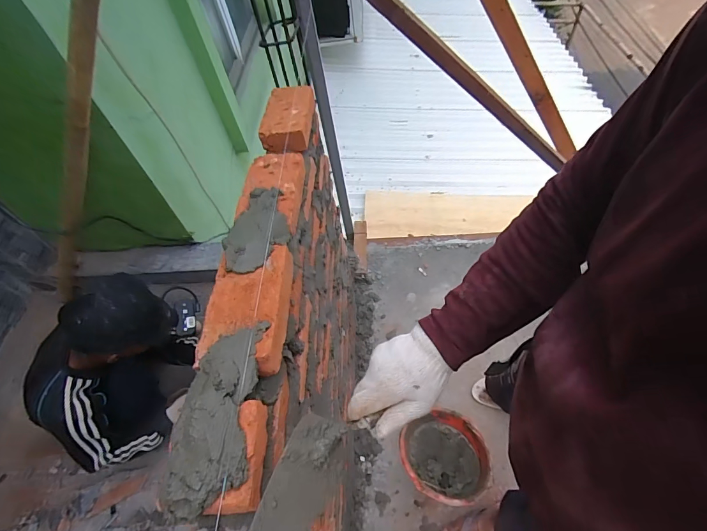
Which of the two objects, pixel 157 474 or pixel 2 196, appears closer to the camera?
pixel 157 474

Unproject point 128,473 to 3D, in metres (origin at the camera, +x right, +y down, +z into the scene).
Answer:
(-0.739, 0.683, 1.232)

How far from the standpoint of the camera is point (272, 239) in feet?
1.950

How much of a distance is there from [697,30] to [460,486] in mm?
1125

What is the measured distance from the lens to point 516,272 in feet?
1.333

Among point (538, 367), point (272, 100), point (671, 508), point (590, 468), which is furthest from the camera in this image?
point (272, 100)

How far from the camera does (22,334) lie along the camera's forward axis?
62.88 inches

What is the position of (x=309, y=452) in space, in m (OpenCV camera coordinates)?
(-0.048, 0.207, 0.415)

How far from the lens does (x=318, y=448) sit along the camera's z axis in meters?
0.424

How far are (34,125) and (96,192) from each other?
26.8 centimetres

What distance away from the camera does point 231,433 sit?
416mm

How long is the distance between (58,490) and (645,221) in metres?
1.680

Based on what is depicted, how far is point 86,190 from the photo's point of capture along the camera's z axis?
1288 mm

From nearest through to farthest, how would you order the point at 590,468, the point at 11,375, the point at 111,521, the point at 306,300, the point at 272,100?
the point at 590,468 → the point at 306,300 → the point at 272,100 → the point at 111,521 → the point at 11,375

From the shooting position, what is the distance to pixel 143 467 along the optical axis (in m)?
1.237

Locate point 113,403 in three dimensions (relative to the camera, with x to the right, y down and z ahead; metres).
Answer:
(-0.652, 0.374, 1.020)

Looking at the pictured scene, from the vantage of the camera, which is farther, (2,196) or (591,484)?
(2,196)

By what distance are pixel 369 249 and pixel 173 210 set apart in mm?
822

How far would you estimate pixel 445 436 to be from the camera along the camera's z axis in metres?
1.120

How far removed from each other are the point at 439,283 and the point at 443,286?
0.023 m

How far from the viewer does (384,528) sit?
1.078 m

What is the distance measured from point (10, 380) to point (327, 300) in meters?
1.459

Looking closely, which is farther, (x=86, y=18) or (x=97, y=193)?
(x=97, y=193)
